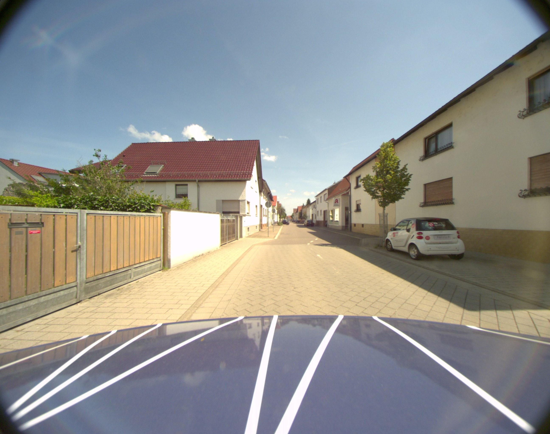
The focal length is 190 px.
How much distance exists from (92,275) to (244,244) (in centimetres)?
884

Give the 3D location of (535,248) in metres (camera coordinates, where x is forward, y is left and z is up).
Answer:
(6.37, -8.56, -0.98)

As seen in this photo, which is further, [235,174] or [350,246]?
[235,174]

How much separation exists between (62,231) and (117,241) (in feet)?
3.52

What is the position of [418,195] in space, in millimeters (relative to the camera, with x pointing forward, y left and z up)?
(11965, -8807, 1461)

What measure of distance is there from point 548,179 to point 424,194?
5356 millimetres

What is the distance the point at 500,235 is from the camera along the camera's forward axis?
7.39m

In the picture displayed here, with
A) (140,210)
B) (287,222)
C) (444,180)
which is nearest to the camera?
(140,210)

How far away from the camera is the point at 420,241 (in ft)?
22.5

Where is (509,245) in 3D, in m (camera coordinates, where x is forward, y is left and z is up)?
(7.10, -8.57, -0.96)

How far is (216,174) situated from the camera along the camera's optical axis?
16520mm

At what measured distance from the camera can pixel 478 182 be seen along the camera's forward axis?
8256 mm

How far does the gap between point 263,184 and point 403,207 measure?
16573 mm

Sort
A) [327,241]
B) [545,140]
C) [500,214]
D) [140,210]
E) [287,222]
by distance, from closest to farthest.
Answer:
[140,210]
[545,140]
[500,214]
[327,241]
[287,222]

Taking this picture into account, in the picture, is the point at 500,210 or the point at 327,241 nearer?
the point at 500,210

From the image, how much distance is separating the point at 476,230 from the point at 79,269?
43.0 ft

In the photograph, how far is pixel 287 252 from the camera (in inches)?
363

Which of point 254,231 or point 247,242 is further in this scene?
point 254,231

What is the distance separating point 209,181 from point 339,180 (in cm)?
2687

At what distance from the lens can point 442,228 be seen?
679 cm

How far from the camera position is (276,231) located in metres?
25.3

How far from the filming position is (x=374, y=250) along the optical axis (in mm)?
9683

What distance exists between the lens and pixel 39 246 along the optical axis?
2.91 meters
